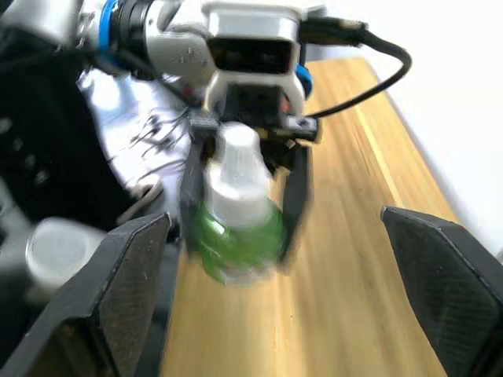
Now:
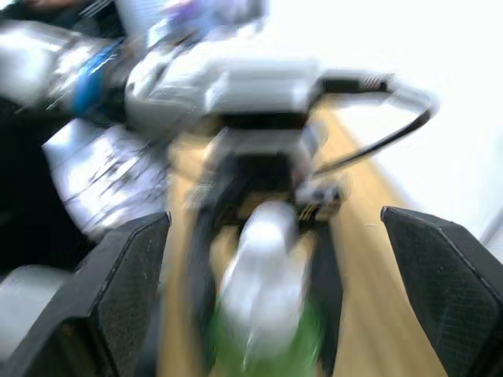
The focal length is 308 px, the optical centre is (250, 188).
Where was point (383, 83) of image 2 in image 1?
moved
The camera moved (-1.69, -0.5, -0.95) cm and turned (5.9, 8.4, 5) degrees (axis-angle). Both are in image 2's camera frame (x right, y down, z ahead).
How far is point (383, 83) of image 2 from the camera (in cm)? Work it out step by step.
In image 1: it moved, so can't triangulate
Depth by eye ≈ 12.1 cm
